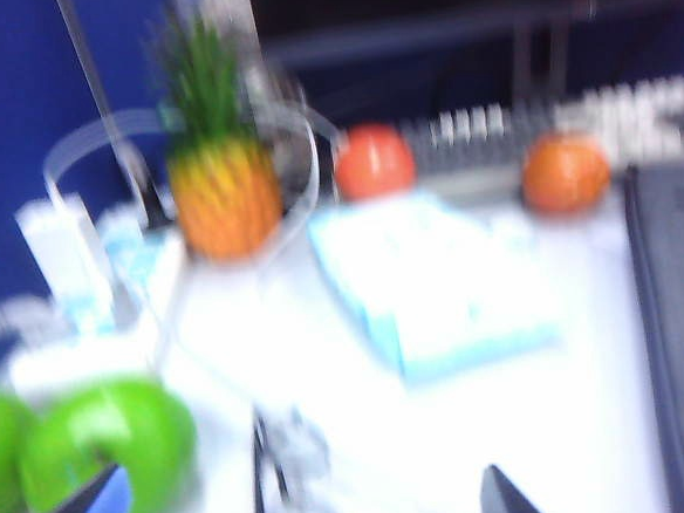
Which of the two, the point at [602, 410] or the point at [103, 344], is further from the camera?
the point at [103, 344]
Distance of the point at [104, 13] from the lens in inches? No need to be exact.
24in
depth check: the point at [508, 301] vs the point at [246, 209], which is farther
the point at [246, 209]
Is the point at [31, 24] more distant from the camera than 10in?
yes
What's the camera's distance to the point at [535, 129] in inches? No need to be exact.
23in
